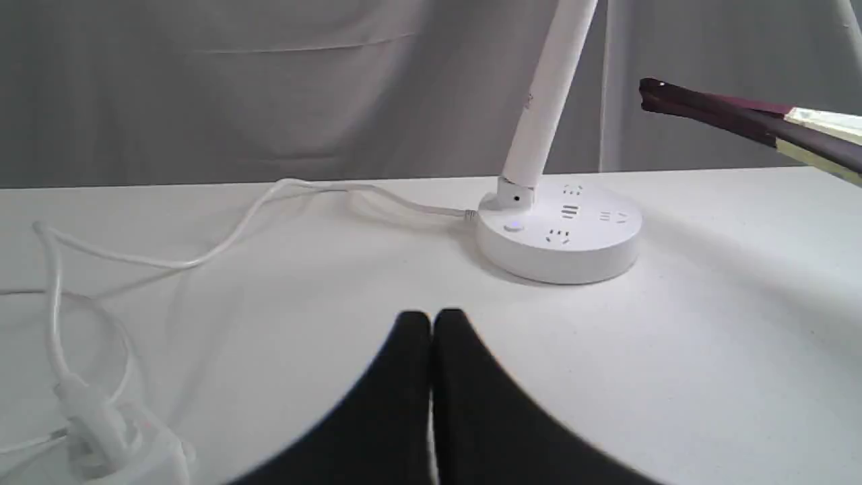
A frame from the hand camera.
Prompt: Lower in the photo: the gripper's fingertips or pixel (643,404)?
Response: pixel (643,404)

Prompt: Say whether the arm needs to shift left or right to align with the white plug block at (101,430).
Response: left

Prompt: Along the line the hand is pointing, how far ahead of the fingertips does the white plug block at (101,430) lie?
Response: 6.0 in

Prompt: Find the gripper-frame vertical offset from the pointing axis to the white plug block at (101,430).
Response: down: 5.7 in

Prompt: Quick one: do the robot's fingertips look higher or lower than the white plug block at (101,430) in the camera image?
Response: higher

